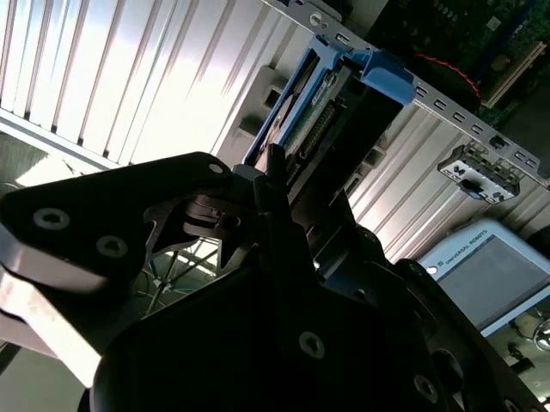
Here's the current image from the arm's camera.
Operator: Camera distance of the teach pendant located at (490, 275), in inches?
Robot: That's 22.3 inches.
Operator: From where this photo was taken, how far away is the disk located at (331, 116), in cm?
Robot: The disk located at (331, 116) sits about 13.0 centimetres away.
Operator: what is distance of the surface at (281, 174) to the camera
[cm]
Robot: Maybe 12.6 centimetres.
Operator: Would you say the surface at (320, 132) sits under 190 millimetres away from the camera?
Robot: yes
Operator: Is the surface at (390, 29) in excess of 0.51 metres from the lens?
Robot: no
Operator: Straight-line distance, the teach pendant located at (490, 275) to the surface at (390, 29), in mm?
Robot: About 431 millimetres apart.
